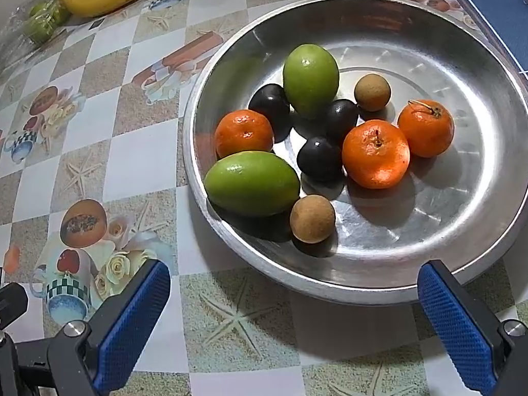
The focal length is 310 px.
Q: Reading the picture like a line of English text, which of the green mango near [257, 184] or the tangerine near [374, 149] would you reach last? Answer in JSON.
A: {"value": "the tangerine"}
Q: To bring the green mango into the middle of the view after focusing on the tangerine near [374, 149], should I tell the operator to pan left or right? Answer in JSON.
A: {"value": "left"}
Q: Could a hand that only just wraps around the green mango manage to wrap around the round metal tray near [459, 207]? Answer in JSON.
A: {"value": "no"}
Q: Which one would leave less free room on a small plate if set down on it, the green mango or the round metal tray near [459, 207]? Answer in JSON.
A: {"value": "the round metal tray"}
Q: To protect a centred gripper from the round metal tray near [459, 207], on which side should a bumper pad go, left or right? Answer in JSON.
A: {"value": "right"}
